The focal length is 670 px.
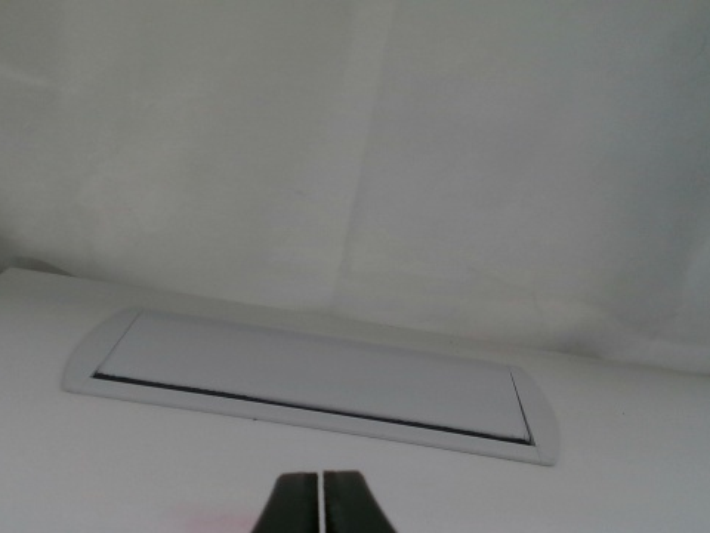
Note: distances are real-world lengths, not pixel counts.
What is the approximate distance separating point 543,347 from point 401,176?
7.68 inches

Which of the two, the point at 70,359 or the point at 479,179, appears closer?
the point at 70,359

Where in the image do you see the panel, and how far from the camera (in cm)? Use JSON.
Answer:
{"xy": [314, 375], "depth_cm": 47.6}

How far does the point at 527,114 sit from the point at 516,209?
7.4cm

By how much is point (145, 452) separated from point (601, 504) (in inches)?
10.42

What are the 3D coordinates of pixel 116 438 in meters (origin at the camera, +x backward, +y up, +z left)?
(-0.381, -0.098, 0.136)

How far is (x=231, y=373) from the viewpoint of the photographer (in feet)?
1.514

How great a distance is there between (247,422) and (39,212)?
28.0 cm

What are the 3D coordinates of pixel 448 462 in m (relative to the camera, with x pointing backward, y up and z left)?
(-0.405, -0.119, -0.057)

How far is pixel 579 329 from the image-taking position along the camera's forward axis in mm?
565

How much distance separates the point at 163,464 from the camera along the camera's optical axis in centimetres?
36.9

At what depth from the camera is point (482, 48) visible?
0.465m

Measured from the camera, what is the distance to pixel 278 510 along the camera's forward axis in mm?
82

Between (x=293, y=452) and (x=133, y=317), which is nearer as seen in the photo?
(x=293, y=452)

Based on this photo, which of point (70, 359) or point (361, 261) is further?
point (361, 261)

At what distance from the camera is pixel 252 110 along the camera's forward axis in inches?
19.60

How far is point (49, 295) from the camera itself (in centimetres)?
53.1

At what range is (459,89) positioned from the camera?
1.571 feet
